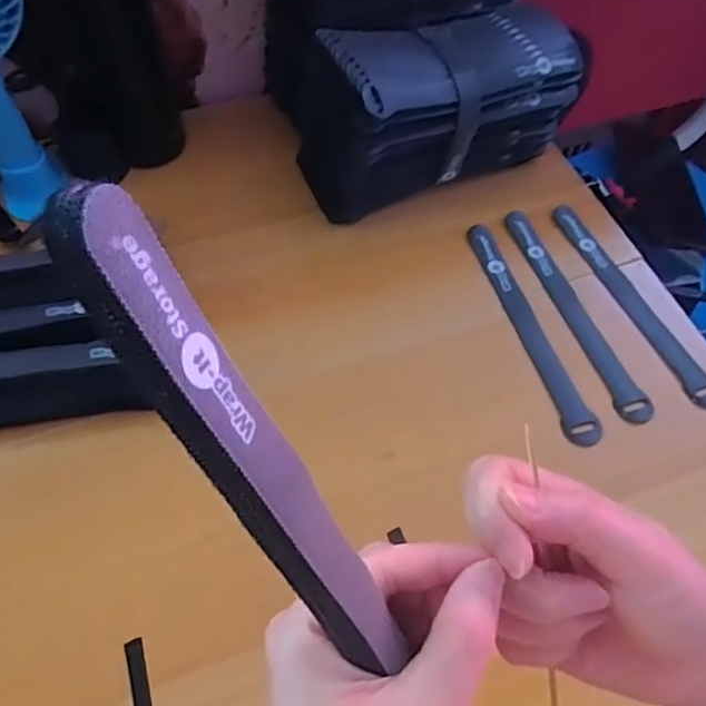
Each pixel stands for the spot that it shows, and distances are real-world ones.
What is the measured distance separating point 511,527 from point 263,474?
0.09m

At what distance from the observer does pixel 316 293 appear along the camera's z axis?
51.9 centimetres

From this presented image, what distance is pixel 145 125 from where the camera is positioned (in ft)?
1.89

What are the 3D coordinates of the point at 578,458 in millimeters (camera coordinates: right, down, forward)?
(155, 72, 444)

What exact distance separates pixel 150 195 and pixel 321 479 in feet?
0.95

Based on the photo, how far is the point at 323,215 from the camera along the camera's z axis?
56.1 centimetres

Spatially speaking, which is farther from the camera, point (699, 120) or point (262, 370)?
point (699, 120)

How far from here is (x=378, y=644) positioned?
0.658 ft

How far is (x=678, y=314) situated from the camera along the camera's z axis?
1.672ft

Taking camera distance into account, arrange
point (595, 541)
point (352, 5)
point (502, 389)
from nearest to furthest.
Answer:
point (595, 541), point (502, 389), point (352, 5)

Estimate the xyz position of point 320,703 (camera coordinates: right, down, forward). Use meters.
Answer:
(-0.010, 0.104, 0.193)

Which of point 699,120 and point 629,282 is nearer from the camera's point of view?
point 629,282

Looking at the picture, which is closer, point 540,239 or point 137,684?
point 137,684

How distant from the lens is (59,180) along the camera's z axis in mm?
580

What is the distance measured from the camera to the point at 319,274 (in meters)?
0.53

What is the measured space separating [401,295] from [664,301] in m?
0.21

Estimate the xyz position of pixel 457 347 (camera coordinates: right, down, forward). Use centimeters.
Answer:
(7.9, -0.4, 49.2)

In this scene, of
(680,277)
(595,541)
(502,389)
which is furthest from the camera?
(680,277)

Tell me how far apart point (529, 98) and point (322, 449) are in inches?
13.27

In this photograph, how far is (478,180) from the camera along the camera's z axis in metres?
0.59

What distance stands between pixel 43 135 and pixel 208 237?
0.585ft

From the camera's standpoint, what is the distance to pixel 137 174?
58.1cm

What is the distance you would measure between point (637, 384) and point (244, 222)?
0.35 meters
